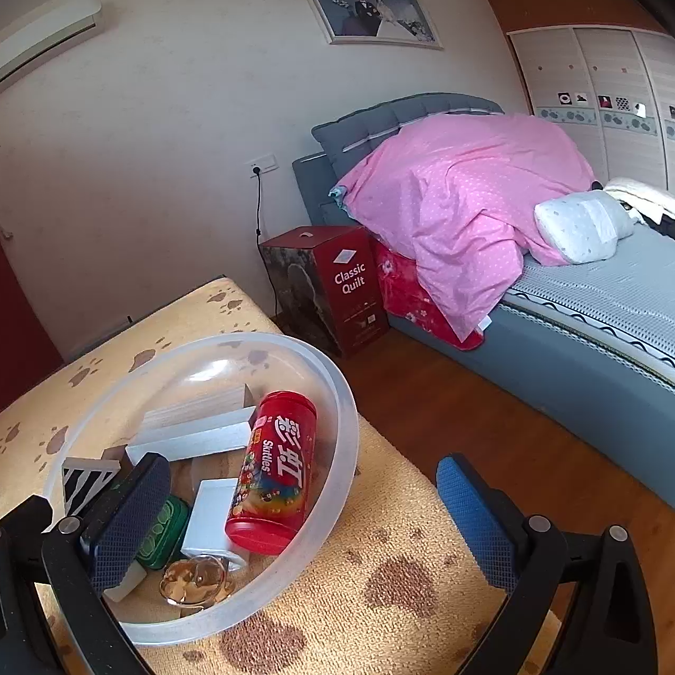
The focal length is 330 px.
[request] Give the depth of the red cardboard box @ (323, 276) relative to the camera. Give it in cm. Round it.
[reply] 123 centimetres
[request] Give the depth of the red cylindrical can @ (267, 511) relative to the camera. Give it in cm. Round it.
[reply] 12 centimetres
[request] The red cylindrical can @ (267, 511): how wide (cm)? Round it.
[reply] 3 centimetres
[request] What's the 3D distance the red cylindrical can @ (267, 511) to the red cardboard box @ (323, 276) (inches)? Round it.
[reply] 46 inches
